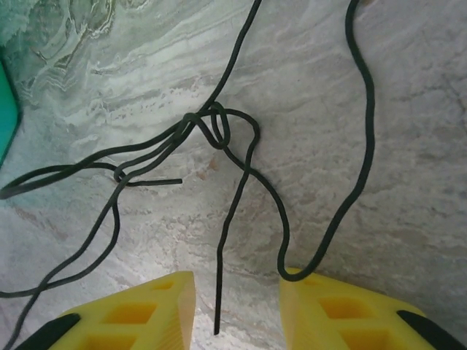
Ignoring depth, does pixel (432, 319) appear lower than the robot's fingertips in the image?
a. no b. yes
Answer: b
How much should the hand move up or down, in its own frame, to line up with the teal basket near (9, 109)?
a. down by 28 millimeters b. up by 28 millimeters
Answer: b
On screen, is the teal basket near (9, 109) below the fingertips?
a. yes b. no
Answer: b
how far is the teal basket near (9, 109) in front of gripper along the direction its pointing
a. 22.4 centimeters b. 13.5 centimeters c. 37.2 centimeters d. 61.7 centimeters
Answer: b
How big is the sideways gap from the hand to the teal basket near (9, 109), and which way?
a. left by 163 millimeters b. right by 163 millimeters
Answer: a
